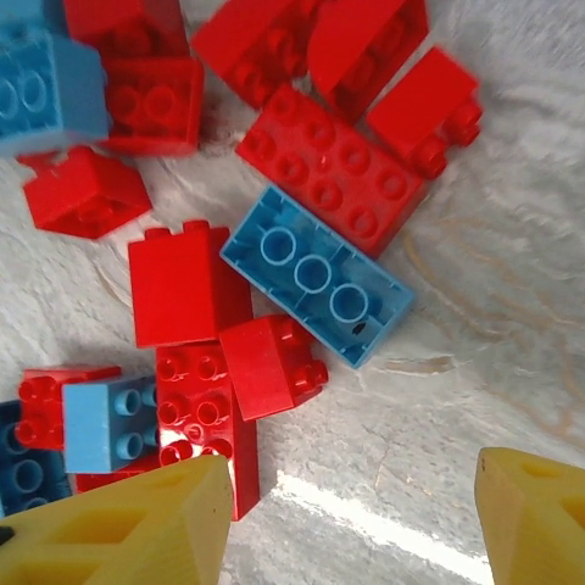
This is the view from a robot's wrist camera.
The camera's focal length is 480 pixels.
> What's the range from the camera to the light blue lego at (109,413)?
Around 0.169 metres
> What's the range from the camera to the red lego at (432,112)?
Around 0.146 metres
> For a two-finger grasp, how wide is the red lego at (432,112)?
Around 0.032 metres
